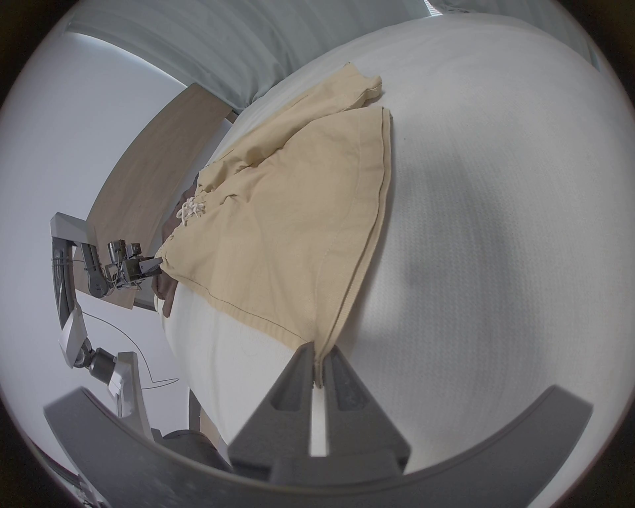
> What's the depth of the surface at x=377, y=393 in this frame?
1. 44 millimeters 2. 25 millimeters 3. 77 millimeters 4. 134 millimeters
3
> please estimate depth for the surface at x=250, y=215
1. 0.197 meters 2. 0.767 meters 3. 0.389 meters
1
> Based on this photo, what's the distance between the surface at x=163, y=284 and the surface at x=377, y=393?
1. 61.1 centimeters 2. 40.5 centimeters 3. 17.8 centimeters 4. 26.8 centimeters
1
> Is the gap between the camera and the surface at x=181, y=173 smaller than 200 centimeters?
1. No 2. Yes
2
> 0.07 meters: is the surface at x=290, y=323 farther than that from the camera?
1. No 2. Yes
2
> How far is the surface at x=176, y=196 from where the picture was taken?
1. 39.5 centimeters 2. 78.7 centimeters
2
